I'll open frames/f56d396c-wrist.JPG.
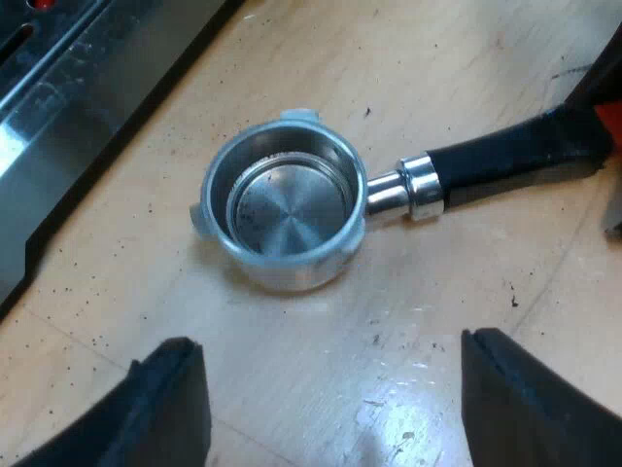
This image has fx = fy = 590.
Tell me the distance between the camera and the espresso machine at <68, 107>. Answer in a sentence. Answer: Its depth is about 20.7 cm.
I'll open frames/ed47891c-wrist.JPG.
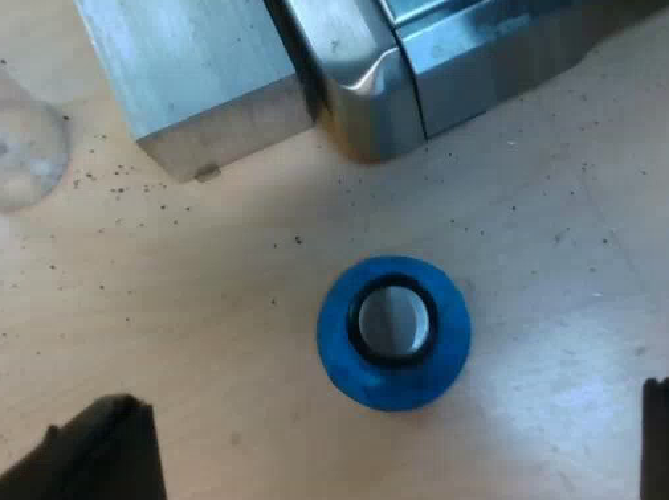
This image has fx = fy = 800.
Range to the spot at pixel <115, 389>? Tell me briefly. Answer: Approximately 27.1 cm.
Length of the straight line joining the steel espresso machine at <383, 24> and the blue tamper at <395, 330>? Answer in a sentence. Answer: My estimate is 9.1 cm.
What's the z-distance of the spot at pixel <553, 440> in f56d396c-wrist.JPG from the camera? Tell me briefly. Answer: Roughly 7.9 cm.
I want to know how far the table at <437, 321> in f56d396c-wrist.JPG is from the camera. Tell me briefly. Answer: Approximately 23.0 cm.
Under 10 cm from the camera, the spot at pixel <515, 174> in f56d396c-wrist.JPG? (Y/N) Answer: N
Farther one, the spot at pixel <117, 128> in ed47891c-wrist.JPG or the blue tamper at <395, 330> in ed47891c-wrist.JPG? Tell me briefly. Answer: Looks like the spot at pixel <117, 128> in ed47891c-wrist.JPG.
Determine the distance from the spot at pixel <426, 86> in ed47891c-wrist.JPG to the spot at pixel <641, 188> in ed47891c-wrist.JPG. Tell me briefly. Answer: Roughly 9.1 cm in a straight line.
